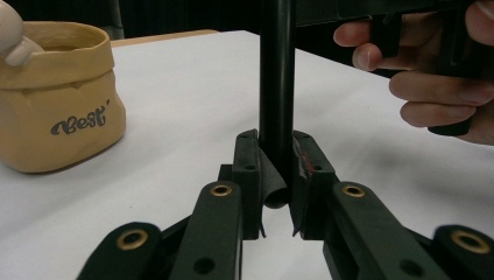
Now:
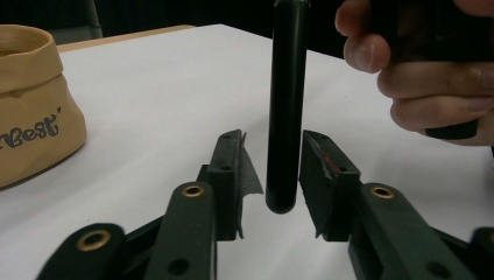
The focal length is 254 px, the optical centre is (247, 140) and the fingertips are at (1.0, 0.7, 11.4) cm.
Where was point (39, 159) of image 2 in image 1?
[86, 146]
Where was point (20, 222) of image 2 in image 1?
[70, 203]
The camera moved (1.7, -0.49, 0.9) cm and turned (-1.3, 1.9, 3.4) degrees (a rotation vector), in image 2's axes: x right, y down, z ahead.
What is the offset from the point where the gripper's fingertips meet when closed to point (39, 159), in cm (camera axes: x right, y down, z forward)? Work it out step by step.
In image 1: (86, 146)
Lens distortion: small
With the camera's turn undone = (86, 146) rotated by (1.3, -1.9, -3.4) degrees = (75, 150)
Shift in x = 75 − 39 = 36 px
Pixels from centre = 75 − 247 = -172 px
Depth = (focal length × move right − pixels from centre × move ahead) / shift = (254 × 1.7 − (-172) × 0.9) / 36 = (431.8 − (-154.8)) / 36 = 586.6 / 36 = 16.3 cm
Right of the camera ≈ -13.6 cm
Down from the camera ≈ 1.2 cm
From the fingertips = (right, down, depth) − fingertips = (-13.6, 1.2, 16.3) − (1.0, 0.7, 11.4) = (-14.6, 0.5, 4.9) cm
If I closed now, would that point be between the fingertips? no
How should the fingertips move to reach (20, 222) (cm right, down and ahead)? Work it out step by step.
In image 1: (70, 203)
Lens distortion: small
With the camera's turn undone = (70, 203) rotated by (1.3, -1.9, -3.4) degrees = (62, 209)
Shift in x = 62 − 20 = 42 px
Pixels from centre = 62 − 247 = -185 px
Depth = (focal length × move right − pixels from centre × move ahead) / shift = (254 × 1.7 − (-185) × 0.9) / 42 = (431.8 − (-166.5)) / 42 = 598.3 / 42 = 14.2 cm
Right of the camera = (x − centre x) × depth / focal length = (20 − 247) × 14.2 / 254 = -12.7 cm
Down from the camera = (y − centre y) × depth / focal length = (222 − 140) × 14.2 / 254 = 4.6 cm
From the fingertips = (right, down, depth) − fingertips = (-12.7, 4.6, 14.2) − (1.0, 0.7, 11.4) = (-13.7, 3.9, 2.8) cm
If I closed now, would that point be between the fingertips? no
